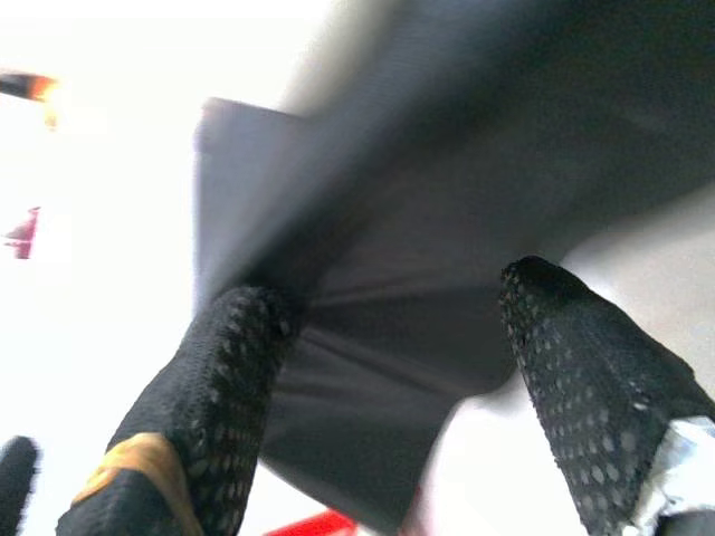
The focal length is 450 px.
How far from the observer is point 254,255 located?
0.291ft

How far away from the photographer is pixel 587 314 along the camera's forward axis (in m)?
0.07

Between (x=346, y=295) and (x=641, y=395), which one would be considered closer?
(x=641, y=395)

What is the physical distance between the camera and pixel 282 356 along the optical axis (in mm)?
82

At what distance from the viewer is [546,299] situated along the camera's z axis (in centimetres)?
7.7

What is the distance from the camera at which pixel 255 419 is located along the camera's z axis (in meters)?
0.07

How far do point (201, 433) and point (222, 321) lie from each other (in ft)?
0.07

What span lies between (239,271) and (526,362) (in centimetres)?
5.6

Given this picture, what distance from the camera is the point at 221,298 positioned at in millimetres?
80

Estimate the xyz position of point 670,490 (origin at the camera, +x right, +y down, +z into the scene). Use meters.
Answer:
(0.036, 0.027, 0.052)

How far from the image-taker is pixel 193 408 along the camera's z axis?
57 millimetres

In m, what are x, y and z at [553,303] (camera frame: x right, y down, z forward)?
(0.033, 0.007, 0.075)

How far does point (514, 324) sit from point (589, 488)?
3.1 centimetres

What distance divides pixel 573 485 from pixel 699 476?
0.060ft

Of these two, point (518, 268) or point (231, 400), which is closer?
point (231, 400)

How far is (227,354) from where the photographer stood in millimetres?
66

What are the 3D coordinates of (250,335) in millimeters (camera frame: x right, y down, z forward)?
(-17, 12, 73)

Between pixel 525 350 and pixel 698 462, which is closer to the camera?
pixel 698 462

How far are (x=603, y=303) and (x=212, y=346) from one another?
0.06 metres

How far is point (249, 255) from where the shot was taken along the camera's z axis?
0.09 metres

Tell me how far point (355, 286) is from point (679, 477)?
0.215 feet
